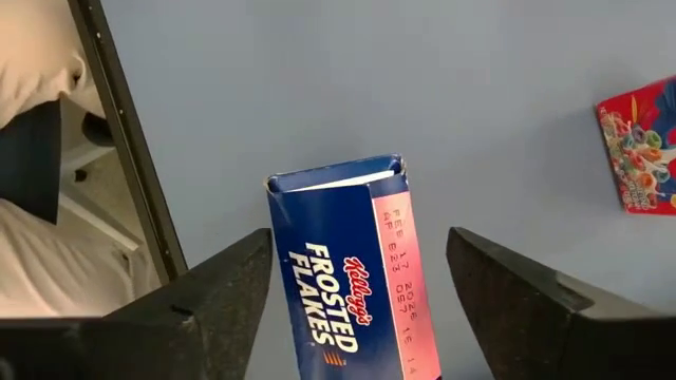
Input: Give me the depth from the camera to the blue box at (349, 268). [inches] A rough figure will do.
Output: The depth is 4 in.
